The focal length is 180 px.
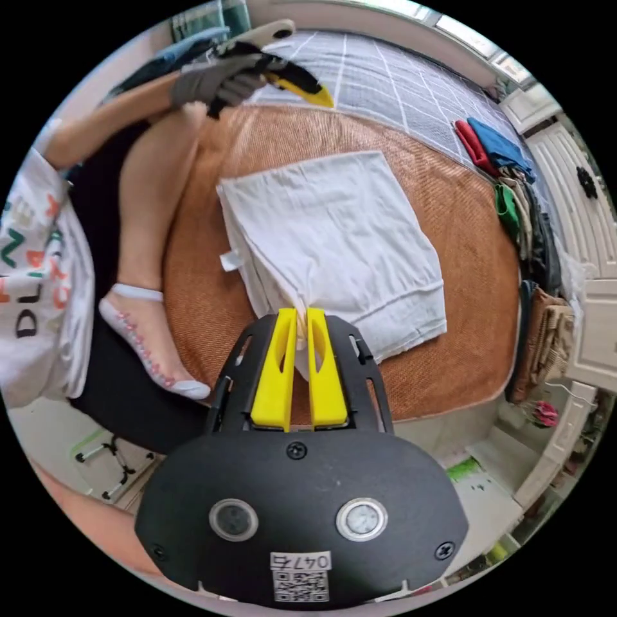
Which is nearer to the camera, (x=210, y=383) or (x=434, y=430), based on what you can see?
(x=210, y=383)

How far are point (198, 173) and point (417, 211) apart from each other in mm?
392

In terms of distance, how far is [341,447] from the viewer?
0.045 m

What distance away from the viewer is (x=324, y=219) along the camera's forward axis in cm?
24.1

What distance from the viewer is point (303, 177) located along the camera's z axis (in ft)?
0.754

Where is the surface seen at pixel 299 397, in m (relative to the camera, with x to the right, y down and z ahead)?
(-0.017, 0.128, 0.256)

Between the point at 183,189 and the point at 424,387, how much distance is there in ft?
1.850

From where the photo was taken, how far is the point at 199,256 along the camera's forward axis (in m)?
0.236

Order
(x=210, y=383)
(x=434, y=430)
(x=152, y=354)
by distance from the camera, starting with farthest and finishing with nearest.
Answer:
1. (x=434, y=430)
2. (x=210, y=383)
3. (x=152, y=354)

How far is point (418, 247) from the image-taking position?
250 millimetres

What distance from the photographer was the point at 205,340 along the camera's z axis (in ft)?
0.792

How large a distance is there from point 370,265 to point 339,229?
0.229 feet

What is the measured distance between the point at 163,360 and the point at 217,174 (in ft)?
0.997

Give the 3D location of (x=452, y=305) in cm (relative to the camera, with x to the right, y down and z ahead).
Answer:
(26.5, -1.3, 27.4)

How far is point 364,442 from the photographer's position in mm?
46

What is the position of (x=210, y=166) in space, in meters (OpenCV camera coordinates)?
(-0.175, -0.254, 0.223)

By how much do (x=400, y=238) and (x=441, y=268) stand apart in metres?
0.106

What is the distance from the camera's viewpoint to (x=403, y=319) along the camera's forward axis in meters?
0.249

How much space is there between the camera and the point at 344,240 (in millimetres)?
243

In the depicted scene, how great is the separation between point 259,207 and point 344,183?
0.136 meters

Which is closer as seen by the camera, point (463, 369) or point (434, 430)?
point (463, 369)

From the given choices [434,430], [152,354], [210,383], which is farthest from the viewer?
[434,430]

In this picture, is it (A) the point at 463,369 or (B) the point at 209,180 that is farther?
(A) the point at 463,369
